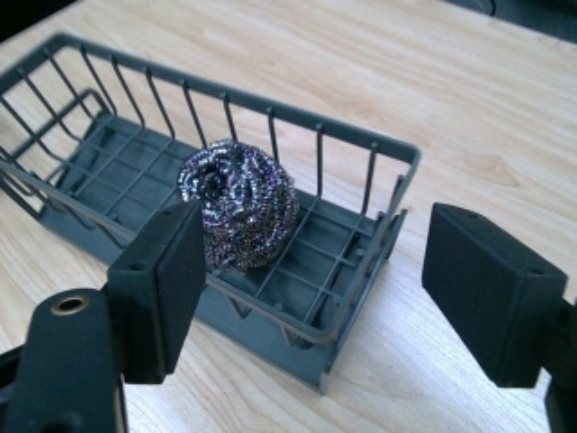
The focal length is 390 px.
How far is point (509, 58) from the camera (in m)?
0.335
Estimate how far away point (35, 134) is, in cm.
24.9
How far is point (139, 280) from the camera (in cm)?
6.8
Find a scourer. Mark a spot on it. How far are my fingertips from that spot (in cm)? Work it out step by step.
Where the fingertips would meet: at (313, 246), depth ≈ 11.2 cm
Scourer: at (238, 215), depth ≈ 16.0 cm
Ahead = object depth - fingertip depth = 16.0 - 11.2 = 4.8 cm
Right of the fingertips ≈ -2.6 cm
Down from the fingertips ≈ -0.9 cm
Straight-line distance = √(ahead² + right² + down²) = √(4.8² + (-2.6)² + (-0.9)²) = 5.5 cm
